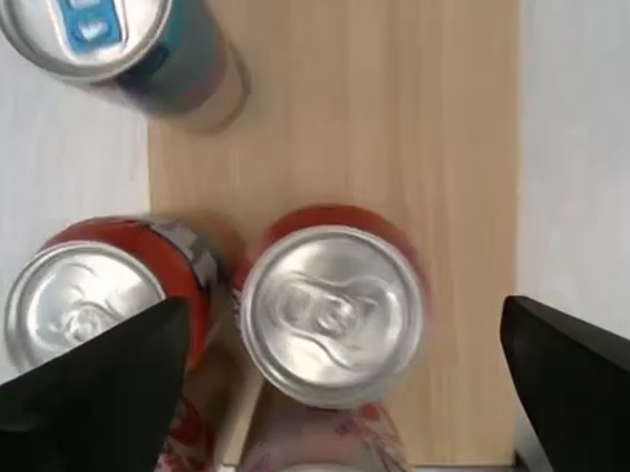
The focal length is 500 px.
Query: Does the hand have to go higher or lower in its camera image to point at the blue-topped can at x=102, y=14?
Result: Up
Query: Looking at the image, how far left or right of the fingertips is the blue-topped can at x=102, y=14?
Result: Left by 6.1cm
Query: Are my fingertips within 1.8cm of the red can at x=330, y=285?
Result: No
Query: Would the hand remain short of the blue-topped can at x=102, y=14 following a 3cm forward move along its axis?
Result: Yes
